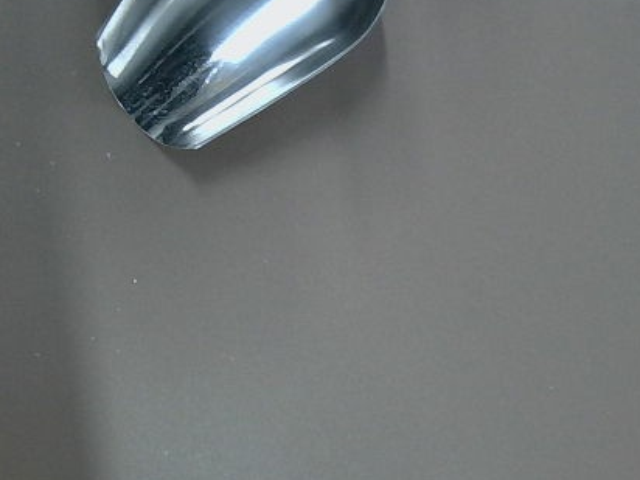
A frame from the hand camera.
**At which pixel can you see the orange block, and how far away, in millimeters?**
can't see any orange block

